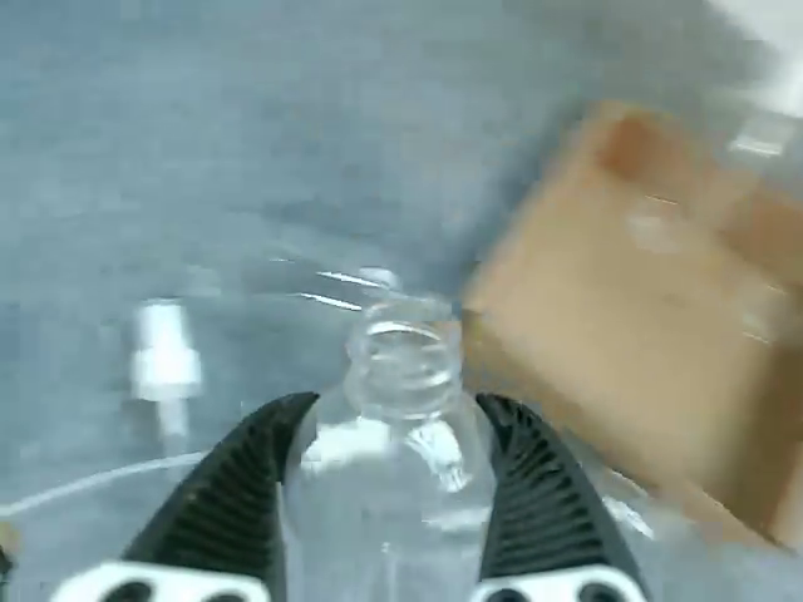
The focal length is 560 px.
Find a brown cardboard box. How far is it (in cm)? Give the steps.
Position in the image: (645, 322)
Endpoints: (607, 459), (766, 192)
Size in the image = √((766 − 607)² + (459 − 192)²) = 311 px
True size ≈ 15.5 cm
Depth = focal length × true size / size in the image = 560 × 15.5 / 311 = 27.9 cm
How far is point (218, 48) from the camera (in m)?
0.320
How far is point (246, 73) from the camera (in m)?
0.316
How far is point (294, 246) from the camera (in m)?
0.280
